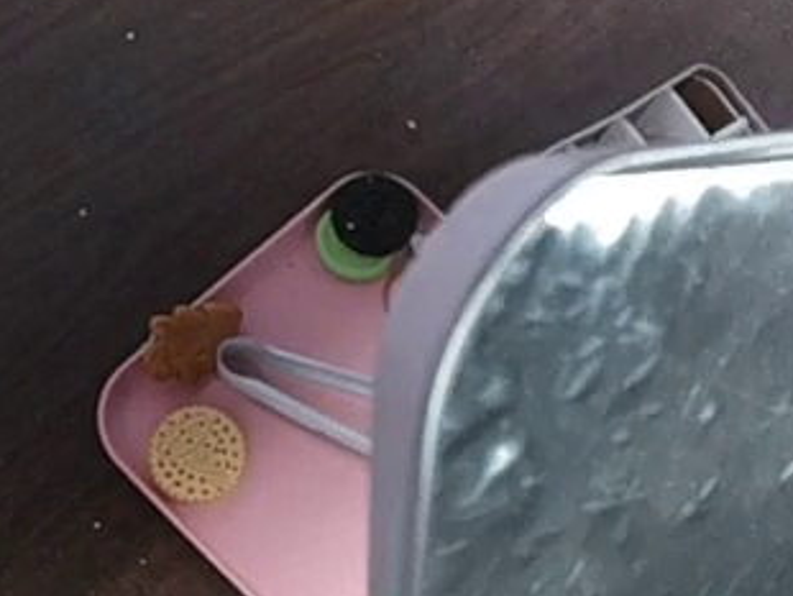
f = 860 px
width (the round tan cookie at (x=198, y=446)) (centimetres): 5
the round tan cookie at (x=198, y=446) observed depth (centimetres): 41
